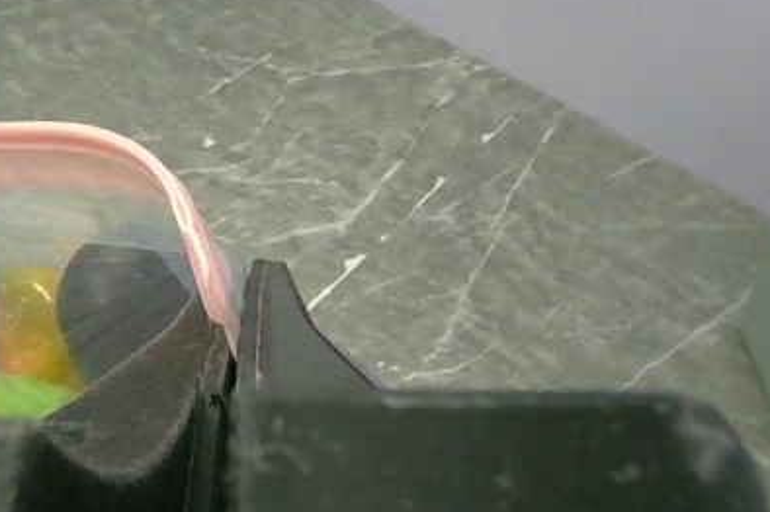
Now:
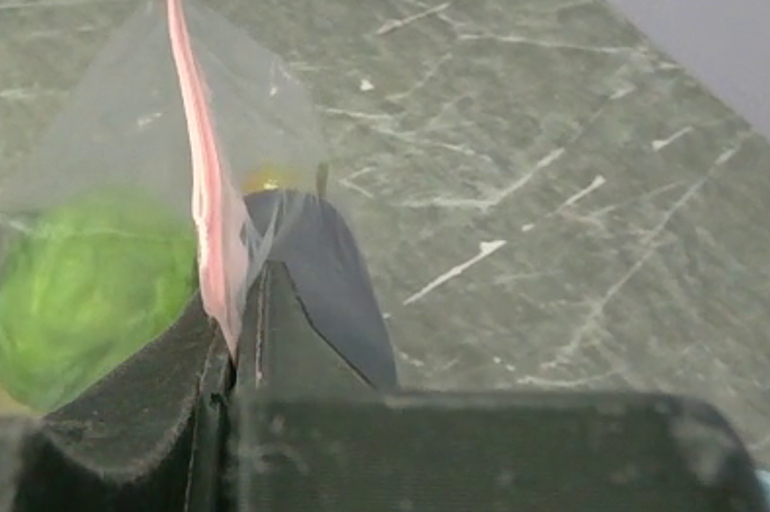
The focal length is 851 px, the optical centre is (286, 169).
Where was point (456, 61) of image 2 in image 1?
[288, 103]
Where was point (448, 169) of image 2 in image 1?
[300, 201]
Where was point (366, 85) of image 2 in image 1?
[208, 141]
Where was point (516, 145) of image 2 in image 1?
[359, 166]
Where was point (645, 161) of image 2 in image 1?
[479, 154]
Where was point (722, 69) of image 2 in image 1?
[526, 60]
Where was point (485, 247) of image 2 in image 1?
[349, 263]
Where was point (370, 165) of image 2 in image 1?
[226, 213]
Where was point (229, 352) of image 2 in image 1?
on the gripper
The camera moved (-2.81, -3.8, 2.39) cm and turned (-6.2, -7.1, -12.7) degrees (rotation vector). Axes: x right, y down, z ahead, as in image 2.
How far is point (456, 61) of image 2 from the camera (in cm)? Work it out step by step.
In image 1: (288, 103)
Lens distortion: small
With the camera's turn undone = (288, 103) rotated by (6.2, 7.1, 12.7) degrees = (419, 23)
Shift in y = 23 - 61 = -38 px
Pixels from centre = 23 - 169 = -146 px
Depth = (focal length × move down - pixels from centre × move ahead) / shift = (851 × (-3.8) - (-146) × 2.39) / (-38) = (-3233.8 - (-348.94)) / (-38) = -2884.86 / (-38) = 75.9 cm
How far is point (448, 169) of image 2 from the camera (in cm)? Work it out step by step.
In image 1: (300, 201)
Lens distortion: small
With the camera's turn undone = (300, 201) rotated by (6.2, 7.1, 12.7) degrees = (408, 123)
Shift in y = 123 - 169 = -46 px
Pixels from centre = 123 - 169 = -46 px
Depth = (focal length × move down - pixels from centre × move ahead) / shift = (851 × (-3.8) - (-46) × 2.39) / (-46) = (-3233.8 - (-109.94)) / (-46) = -3123.86 / (-46) = 67.9 cm
